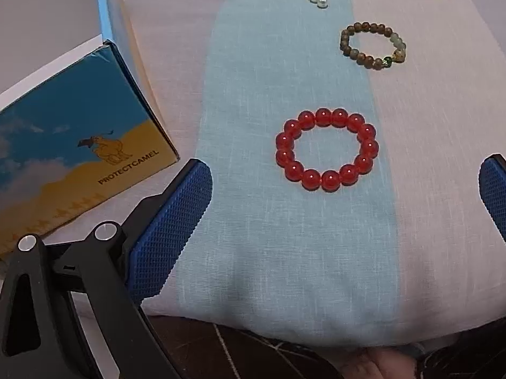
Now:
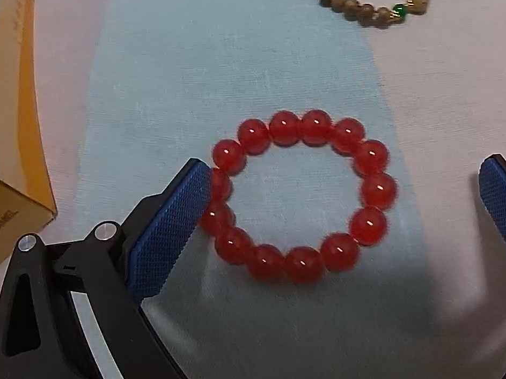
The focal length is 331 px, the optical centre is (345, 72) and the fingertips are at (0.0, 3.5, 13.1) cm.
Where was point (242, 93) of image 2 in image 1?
[301, 100]
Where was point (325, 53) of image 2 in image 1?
[346, 83]
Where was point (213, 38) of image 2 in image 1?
[283, 69]
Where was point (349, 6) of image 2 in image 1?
[359, 56]
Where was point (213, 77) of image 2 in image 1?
[284, 91]
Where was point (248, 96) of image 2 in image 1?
[304, 102]
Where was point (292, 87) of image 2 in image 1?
[327, 98]
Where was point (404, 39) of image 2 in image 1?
[389, 77]
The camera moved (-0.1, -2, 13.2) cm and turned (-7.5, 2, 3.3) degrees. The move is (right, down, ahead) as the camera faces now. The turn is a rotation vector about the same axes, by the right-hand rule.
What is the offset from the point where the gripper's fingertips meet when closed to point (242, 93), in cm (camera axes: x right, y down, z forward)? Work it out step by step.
Match in image 1: (301, 100)
Lens distortion: small
Corrected for the turn = (301, 100) rotated by (7.5, -2, -3.3) degrees = (290, 59)
Disparity in x = 290 − 242 = 48 px
Pixels from centre = 290 − 345 = -55 px
Depth = (focal length × move right − pixels from centre × move ahead) / disparity = (331 × (-0.1) − (-55) × 13.2) / 48 = (-33.1 − (-726)) / 48 = 692.9 / 48 = 14.4 cm
Right of the camera = (x − centre x) × depth / focal length = (242 − 345) × 14.4 / 331 = -4.5 cm
Down from the camera = (y − centre y) × depth / focal length = (93 − 72) × 14.4 / 331 = 0.9 cm
Offset = (right, down, depth) − fingertips = (-4.5, 0.9, 14.4) − (0.0, 3.5, 13.1) = (-4.5, -2.6, 1.3) cm
Between the fingers? no
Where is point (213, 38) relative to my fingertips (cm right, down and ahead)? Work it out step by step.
Match in image 1: (283, 69)
Lens distortion: too large to triangulate
Estimated depth ≈ 15.6 cm
Right of the camera ≈ -6.6 cm
Down from the camera ≈ -1.7 cm
Offset = (right, down, depth) − fingertips = (-6.6, -1.7, 15.6) − (0.0, 3.5, 13.1) = (-6.6, -5.2, 2.5) cm
Between the fingers? no
